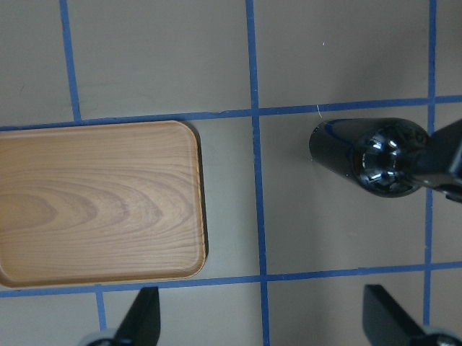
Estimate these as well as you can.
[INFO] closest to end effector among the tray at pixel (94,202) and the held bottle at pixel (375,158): The held bottle
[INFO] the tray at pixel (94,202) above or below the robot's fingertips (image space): Above
